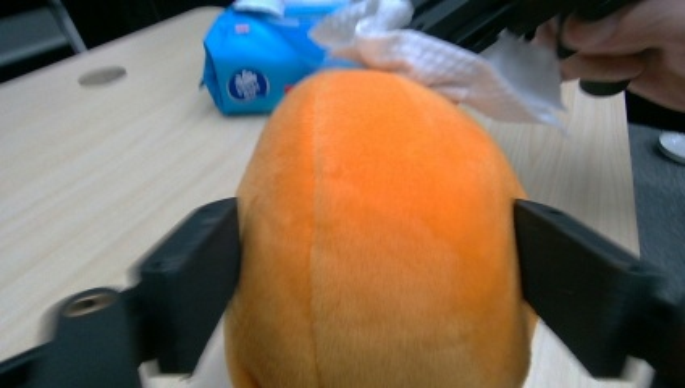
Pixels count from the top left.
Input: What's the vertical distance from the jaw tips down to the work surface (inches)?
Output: 3.4
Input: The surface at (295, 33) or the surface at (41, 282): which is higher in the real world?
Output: surface at (295, 33)
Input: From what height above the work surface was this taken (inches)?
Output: 6.8
